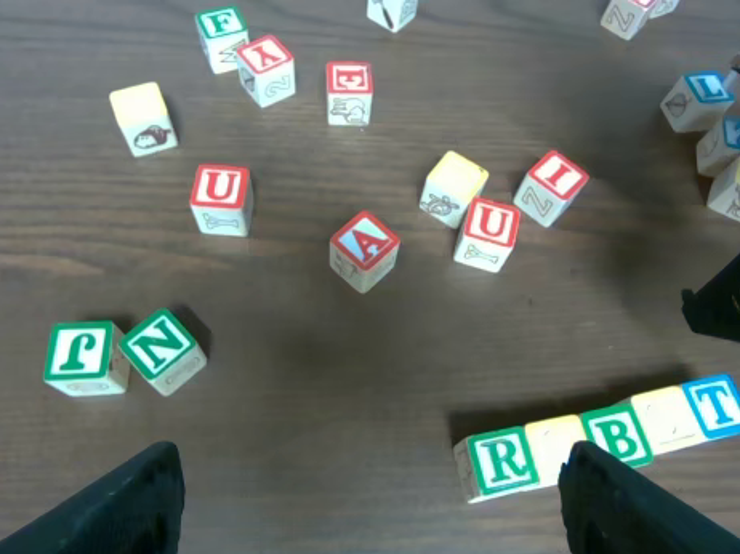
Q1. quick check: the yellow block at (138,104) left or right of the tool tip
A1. Left, I think.

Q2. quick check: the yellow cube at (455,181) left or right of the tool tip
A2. Right, I think.

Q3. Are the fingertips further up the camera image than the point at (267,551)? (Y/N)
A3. Y.

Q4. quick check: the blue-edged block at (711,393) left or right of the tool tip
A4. Right, I think.

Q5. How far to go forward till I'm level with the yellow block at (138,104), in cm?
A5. 27.0 cm forward.

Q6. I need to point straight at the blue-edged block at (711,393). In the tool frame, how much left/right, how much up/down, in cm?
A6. It's 18.1 cm right and 9.6 cm down.

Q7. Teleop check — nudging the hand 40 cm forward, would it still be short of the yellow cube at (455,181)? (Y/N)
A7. N.

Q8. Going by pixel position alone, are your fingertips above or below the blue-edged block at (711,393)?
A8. In the camera image, the fingertips are below the blue-edged block at (711,393).

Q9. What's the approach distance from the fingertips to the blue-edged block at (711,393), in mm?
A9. 149 mm more.

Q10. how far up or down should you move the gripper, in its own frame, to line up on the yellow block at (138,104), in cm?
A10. Go 3.3 cm up.

